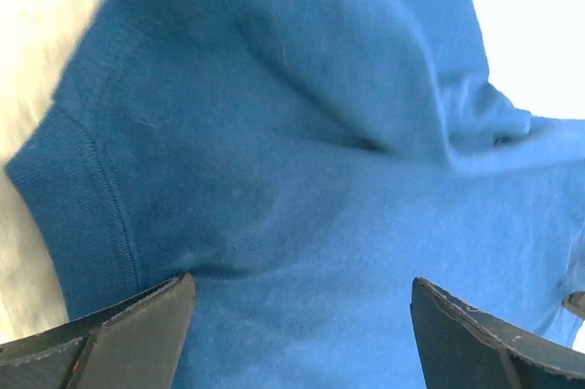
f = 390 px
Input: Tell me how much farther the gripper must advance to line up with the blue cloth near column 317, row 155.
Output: 5.4 centimeters.
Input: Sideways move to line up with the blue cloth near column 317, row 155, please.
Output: 0.6 centimeters right.
